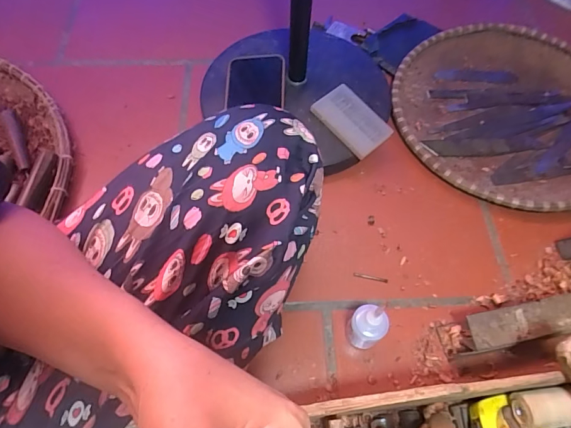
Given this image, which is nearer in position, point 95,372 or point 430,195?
point 95,372

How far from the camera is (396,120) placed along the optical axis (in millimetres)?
554

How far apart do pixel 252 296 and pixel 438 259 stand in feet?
0.848

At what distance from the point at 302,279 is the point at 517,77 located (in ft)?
1.544

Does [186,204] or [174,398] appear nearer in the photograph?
[174,398]

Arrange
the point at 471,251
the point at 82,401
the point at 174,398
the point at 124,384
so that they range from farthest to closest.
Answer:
the point at 471,251, the point at 82,401, the point at 124,384, the point at 174,398

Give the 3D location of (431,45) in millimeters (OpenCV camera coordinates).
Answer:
(230, -266, 627)

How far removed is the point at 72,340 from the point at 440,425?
0.985 ft

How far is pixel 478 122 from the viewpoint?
0.572 metres

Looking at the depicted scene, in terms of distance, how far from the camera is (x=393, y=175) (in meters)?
0.532

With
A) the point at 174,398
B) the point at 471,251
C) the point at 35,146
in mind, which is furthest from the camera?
the point at 35,146

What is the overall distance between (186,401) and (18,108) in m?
0.569

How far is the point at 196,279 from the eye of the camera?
0.989 ft

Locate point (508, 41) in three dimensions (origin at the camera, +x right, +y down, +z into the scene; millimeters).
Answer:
(354, -274, 632)

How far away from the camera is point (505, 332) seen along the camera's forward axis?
0.393m

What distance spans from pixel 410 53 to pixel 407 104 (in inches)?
3.55

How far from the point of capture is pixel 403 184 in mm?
527

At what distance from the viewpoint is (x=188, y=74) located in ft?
2.013

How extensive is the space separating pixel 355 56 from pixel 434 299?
37.2 cm

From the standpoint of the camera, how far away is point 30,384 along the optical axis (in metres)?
0.280

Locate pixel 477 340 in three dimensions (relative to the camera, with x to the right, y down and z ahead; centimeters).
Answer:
(19.0, 12.6, 39.5)

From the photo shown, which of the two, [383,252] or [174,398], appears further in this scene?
[383,252]

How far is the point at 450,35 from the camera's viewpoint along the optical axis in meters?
0.628
